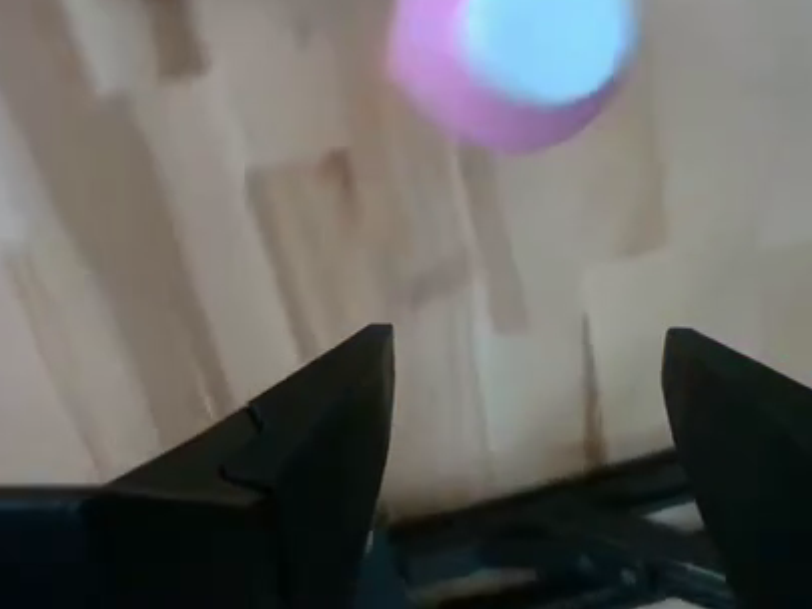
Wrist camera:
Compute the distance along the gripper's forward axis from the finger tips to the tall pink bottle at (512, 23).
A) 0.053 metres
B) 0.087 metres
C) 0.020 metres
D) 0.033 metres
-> C) 0.020 metres
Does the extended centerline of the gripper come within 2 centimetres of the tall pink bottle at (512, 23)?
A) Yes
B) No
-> B) No
